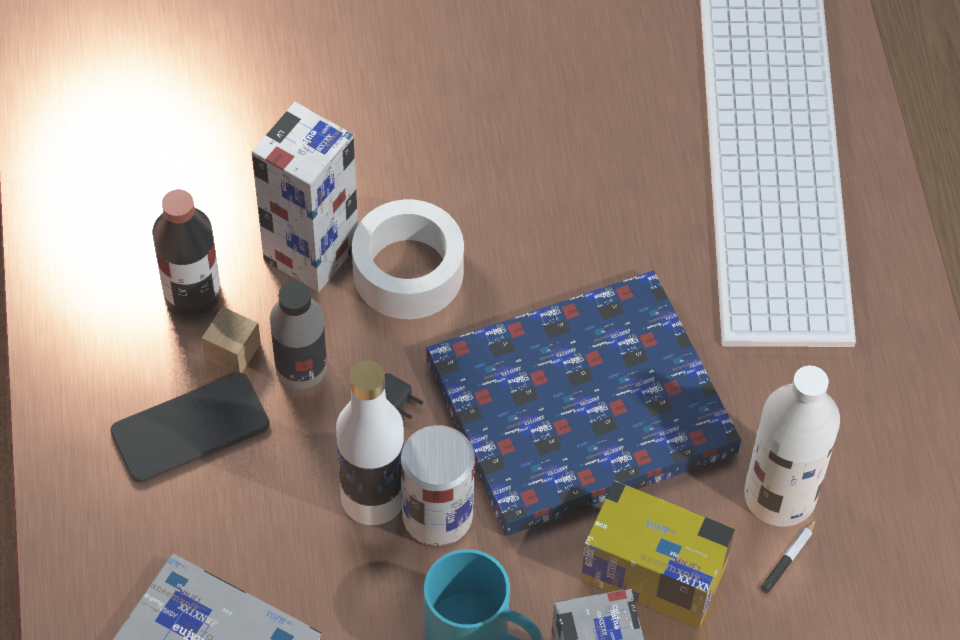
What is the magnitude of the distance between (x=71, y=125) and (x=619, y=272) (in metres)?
0.586

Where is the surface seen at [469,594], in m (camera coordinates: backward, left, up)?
(-2.236, 0.010, -0.253)

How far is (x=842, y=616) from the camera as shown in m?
2.235

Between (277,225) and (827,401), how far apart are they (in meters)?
0.565

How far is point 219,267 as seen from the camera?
2418 millimetres

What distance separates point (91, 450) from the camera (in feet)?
7.581

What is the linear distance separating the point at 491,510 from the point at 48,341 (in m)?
0.468

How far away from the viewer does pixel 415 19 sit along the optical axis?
258.2 cm

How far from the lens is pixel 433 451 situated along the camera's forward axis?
217.8 centimetres

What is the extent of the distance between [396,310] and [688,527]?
0.383m

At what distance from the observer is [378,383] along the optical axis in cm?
208.8

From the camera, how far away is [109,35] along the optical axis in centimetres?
256.4

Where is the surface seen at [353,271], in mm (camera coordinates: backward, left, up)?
(-2403, 125, 48)

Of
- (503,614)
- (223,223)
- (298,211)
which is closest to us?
(503,614)

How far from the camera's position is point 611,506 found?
86.65 inches

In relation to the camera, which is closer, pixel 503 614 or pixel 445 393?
pixel 503 614

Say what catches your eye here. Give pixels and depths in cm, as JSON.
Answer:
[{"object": "bottle", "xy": [186, 256], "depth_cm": 229.5}, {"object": "box", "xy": [306, 195], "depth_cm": 226.2}]

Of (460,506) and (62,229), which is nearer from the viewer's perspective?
(460,506)
